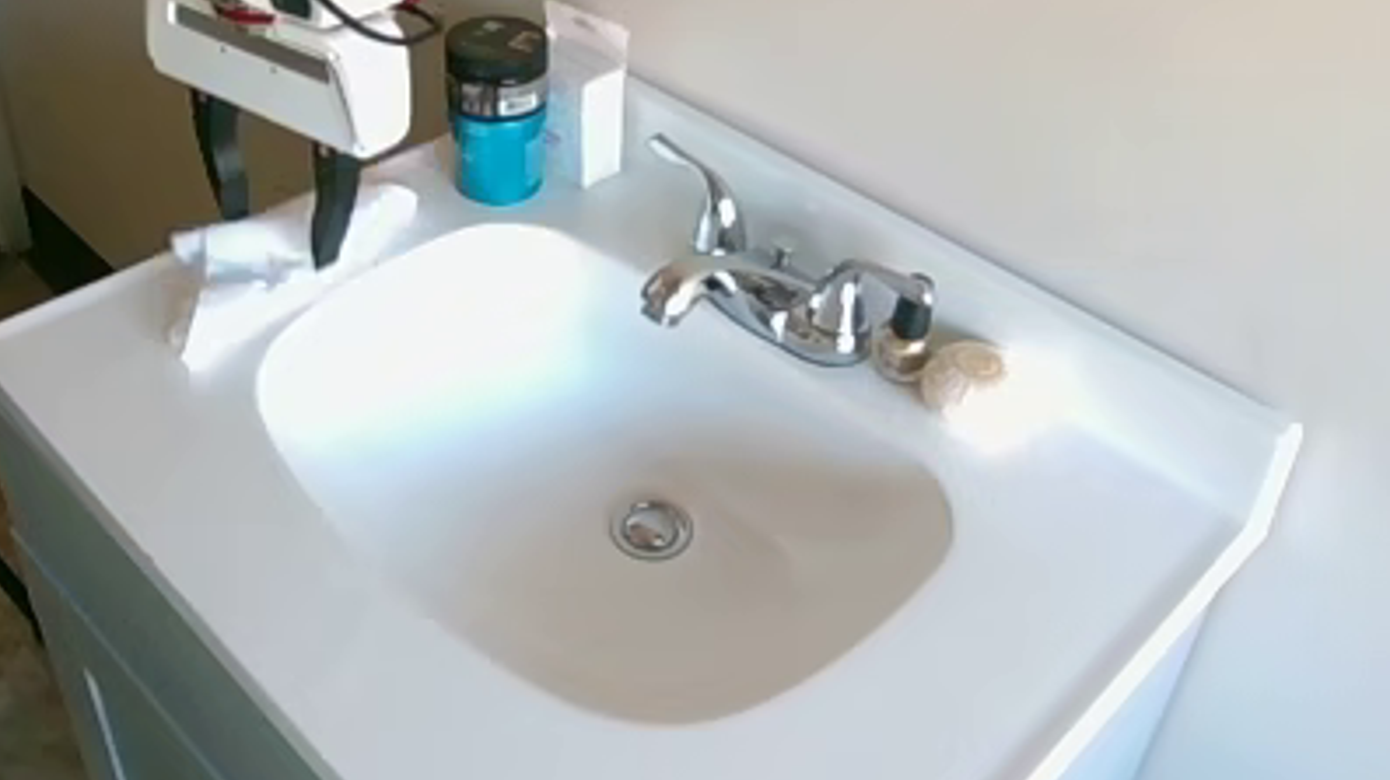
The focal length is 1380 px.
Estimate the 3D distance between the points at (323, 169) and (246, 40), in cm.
8.8
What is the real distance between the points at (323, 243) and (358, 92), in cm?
12.6
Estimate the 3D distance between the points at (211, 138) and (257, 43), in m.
0.099
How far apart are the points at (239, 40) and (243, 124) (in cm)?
8.1
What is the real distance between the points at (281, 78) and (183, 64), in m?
0.093
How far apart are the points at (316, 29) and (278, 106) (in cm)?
7.7
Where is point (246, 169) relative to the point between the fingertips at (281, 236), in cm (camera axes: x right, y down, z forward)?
-2.5, -4.3, 1.0
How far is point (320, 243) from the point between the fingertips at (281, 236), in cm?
5.3
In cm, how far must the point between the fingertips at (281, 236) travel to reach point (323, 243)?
5.6
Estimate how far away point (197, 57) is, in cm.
84.6
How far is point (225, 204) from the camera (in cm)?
89.8
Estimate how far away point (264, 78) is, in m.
0.813
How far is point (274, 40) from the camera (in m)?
0.799
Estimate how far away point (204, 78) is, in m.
0.849
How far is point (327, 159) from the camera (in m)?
0.816
